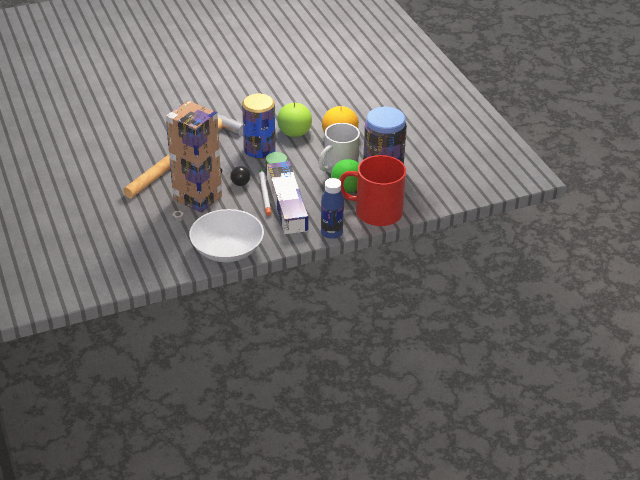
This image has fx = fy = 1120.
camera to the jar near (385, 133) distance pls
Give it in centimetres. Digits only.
216
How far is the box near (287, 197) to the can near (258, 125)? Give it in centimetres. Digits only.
19
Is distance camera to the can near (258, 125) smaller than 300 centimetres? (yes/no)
Yes
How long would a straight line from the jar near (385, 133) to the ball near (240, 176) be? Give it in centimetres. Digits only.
30
